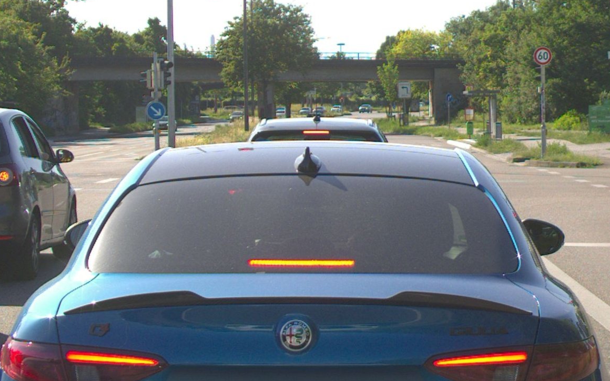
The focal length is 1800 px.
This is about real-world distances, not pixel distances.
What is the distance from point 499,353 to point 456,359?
5.0 inches

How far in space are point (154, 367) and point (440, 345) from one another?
734mm

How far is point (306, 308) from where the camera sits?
4.68 metres

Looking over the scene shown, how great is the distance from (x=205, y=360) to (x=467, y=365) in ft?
2.19

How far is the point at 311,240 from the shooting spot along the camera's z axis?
510 centimetres

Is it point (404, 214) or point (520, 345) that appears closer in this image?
point (520, 345)

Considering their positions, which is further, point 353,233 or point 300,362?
point 353,233

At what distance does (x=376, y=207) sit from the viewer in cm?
522

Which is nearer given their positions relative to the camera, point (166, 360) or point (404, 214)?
point (166, 360)

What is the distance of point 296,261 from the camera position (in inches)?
187

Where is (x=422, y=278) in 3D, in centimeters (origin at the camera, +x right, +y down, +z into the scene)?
(31, 24, 485)

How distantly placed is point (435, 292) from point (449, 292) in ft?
0.14

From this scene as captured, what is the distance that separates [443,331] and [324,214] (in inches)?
26.2

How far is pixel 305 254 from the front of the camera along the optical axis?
4652 mm

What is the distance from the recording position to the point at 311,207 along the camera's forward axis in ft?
16.7

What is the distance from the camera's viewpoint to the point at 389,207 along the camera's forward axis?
5191mm

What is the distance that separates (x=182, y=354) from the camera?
4593mm

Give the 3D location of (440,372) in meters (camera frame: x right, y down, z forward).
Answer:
(0.35, 0.46, 4.59)

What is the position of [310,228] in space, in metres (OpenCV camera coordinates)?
(0.01, 0.10, 4.77)

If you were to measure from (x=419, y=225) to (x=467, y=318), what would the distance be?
46 cm

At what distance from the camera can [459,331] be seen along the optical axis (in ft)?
15.2
